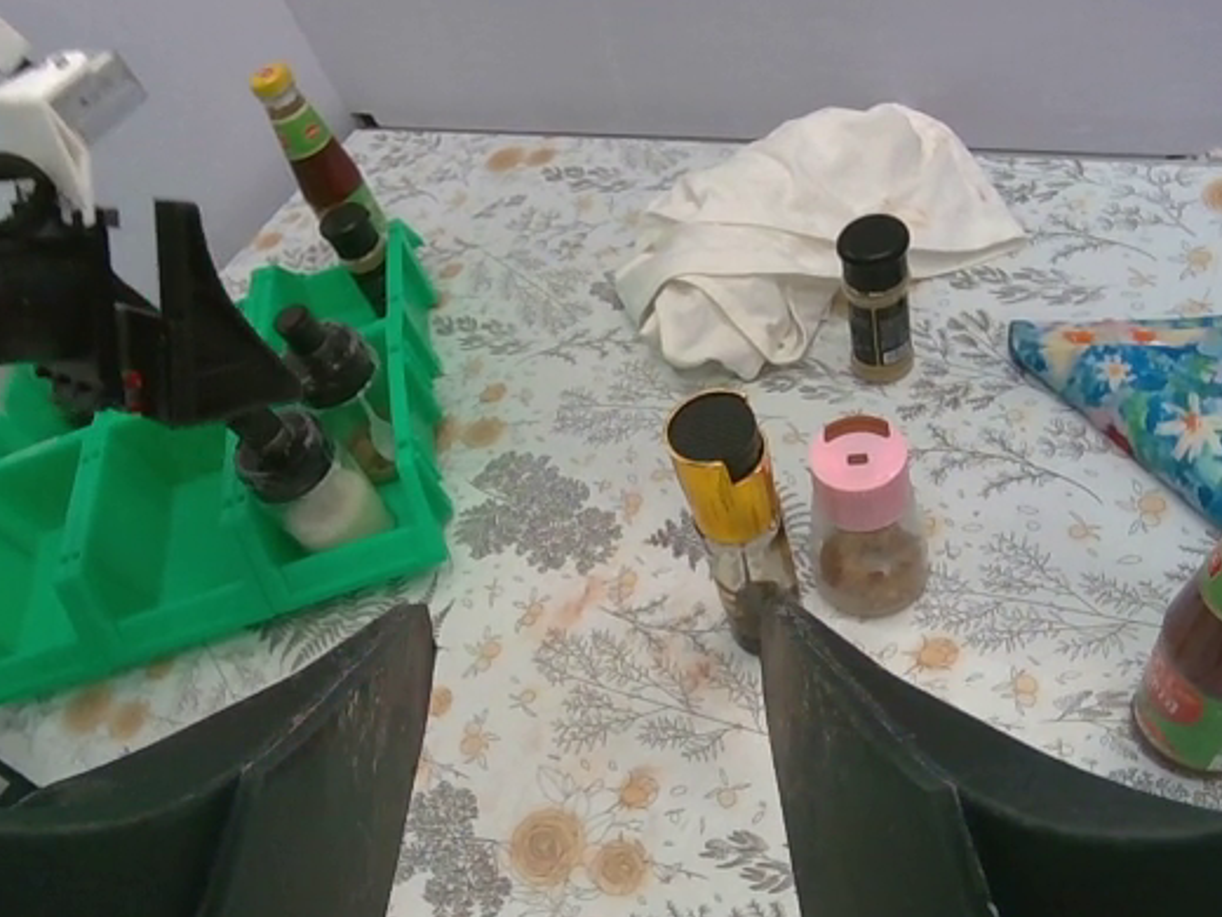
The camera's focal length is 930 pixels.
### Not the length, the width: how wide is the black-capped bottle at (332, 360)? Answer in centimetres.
4.5 centimetres

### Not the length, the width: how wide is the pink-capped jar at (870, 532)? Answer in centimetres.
5.4 centimetres

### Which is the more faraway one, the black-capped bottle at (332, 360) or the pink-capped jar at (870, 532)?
the black-capped bottle

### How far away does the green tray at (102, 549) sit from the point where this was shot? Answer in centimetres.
61.7 centimetres

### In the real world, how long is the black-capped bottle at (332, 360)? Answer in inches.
4.8 inches

